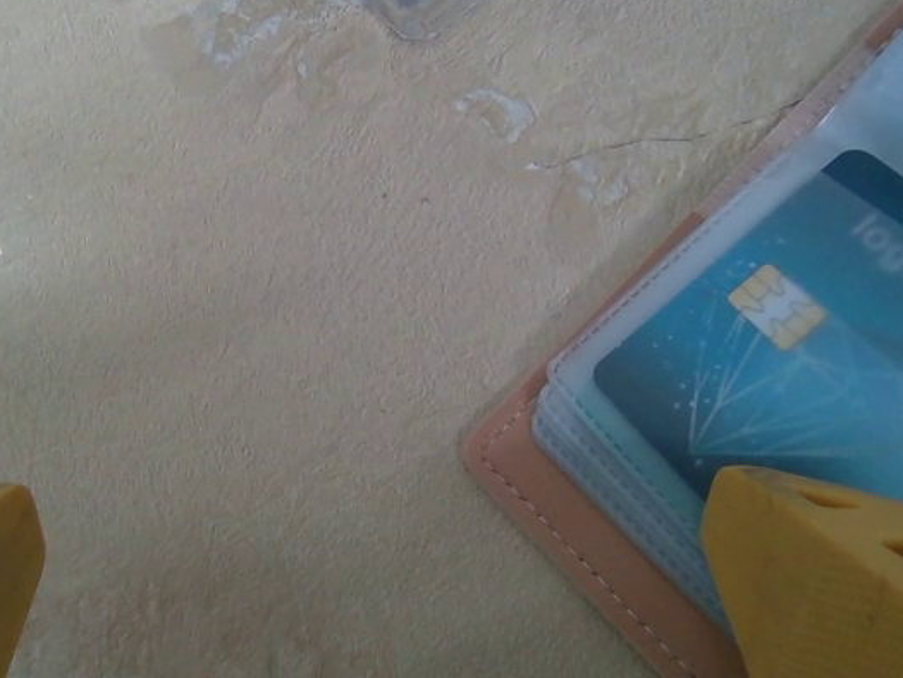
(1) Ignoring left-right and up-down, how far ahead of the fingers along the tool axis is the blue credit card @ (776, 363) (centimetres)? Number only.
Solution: 1.2
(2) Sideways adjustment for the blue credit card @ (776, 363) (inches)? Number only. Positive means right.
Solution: 2.4
